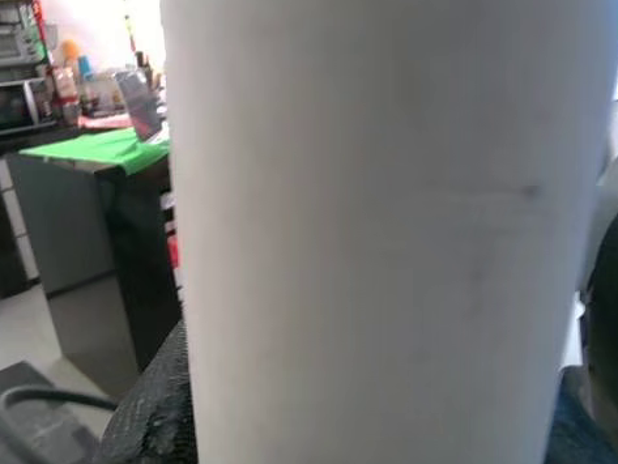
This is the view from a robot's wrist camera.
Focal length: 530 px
What depth does the camera see point (319,379) at?
A: 5.6 cm
B: 3.4 cm
A: 5.6 cm
What distance separates the leg @ (387,262) from the camera?
A: 5.2 cm
B: 10.1 cm
A: 5.2 cm
how far away is point (403,156) from the camera in this shot
A: 4.9 cm
B: 10.2 cm
C: 14.7 cm
D: 7.1 cm
A: 4.9 cm
Quick check: how far is the leg @ (387,262) from point (231,93)?
2.2 cm.
